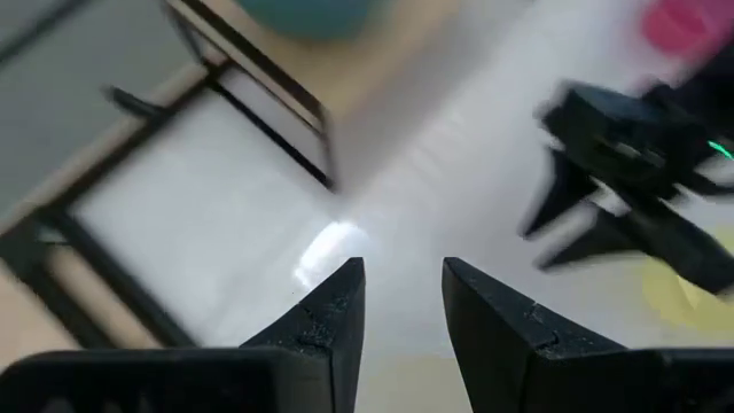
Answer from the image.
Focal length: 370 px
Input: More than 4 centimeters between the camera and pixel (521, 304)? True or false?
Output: True
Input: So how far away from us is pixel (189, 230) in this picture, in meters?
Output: Approx. 0.425 meters
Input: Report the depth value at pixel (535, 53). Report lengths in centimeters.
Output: Approx. 51.4 centimeters
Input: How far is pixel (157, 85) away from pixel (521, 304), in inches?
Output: Approx. 20.0 inches
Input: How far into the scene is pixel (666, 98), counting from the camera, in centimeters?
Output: Approx. 23.6 centimeters
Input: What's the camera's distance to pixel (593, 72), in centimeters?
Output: Approx. 51.0 centimeters
